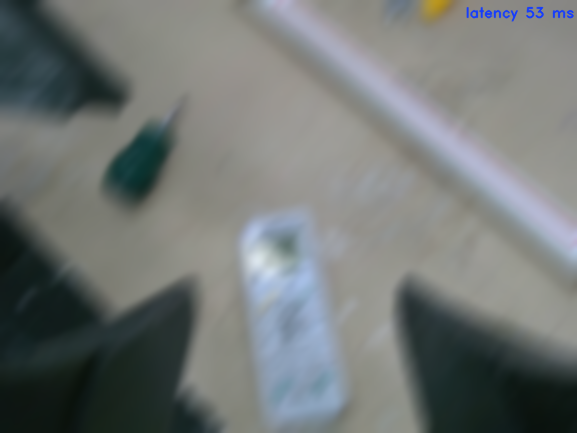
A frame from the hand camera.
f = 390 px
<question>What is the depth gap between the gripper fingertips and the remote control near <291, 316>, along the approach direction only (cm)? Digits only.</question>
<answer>4.4</answer>
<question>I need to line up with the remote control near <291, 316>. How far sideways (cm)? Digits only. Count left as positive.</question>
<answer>0.5</answer>
